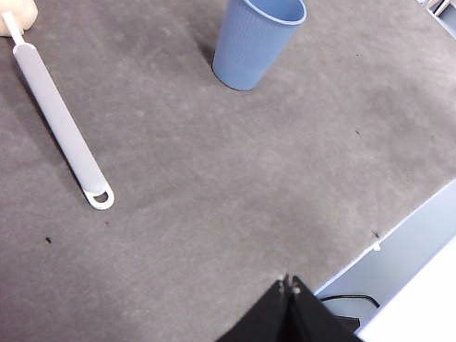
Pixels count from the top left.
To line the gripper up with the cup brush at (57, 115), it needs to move 18.9 cm left.
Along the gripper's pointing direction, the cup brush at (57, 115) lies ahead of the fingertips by 23.5 cm.
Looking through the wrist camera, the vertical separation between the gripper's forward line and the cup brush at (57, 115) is 2.0 cm up.
